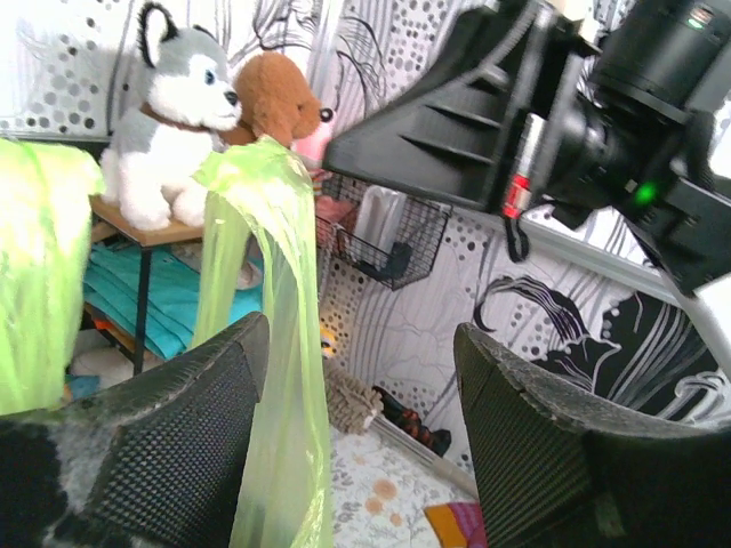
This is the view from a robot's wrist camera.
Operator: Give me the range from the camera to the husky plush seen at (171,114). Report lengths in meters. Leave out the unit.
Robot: 0.50
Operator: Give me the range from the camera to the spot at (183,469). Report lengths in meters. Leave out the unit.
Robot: 0.09
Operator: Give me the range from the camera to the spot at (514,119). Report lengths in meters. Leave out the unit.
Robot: 0.19
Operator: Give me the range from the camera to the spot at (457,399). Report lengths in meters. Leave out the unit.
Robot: 0.88
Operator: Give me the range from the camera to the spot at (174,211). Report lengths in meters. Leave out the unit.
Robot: 0.56
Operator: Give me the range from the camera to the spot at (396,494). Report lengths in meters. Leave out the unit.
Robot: 0.75
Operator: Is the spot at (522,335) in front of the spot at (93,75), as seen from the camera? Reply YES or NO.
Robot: NO.
